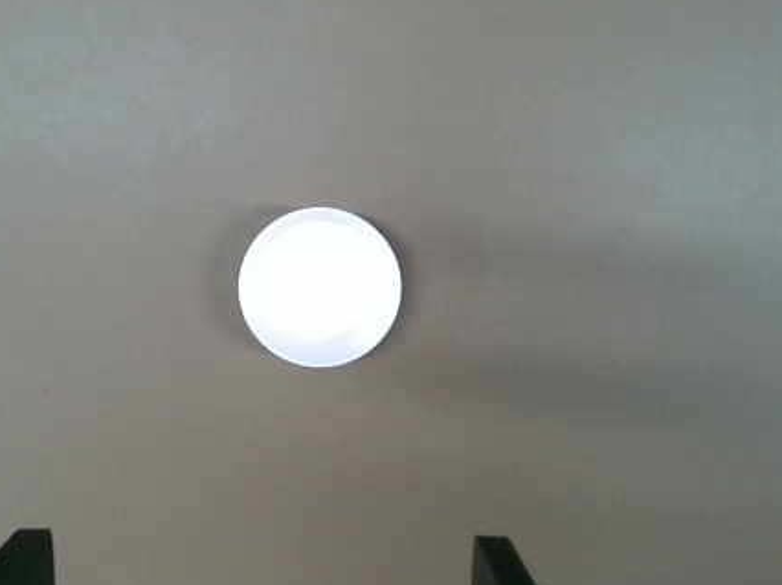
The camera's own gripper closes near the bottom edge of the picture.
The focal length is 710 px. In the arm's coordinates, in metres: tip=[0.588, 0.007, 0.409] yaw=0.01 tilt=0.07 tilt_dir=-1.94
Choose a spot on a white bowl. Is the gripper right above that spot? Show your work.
White bowl: pixel (320, 288)
Spot straight below the gripper: (309, 309)
Error right in the image: about 0.009 m
Error up in the image: about 0.016 m
Image right, in the arm's axes = (cos(yaw), sin(yaw)) = (cos(0.01), sin(0.01)) = (1.000, 0.010)
Image up, in the arm's axes = (-sin(yaw), cos(yaw)) = (-0.010, 1.000)
Move = error right * image right + error up * image up = 0.009 * (1.000, 0.010) + 0.016 * (-0.010, 1.000) = (0.009, 0.016) m
Goal = tip + move = (0.588, 0.007) + (0.009, 0.016) = (0.597, 0.023) m
Length of the move = sqrt(0.009^2 + 0.016^2) = 0.018 m
Lined up (within 0.02 m)? 0.018 < 0.02, so yes
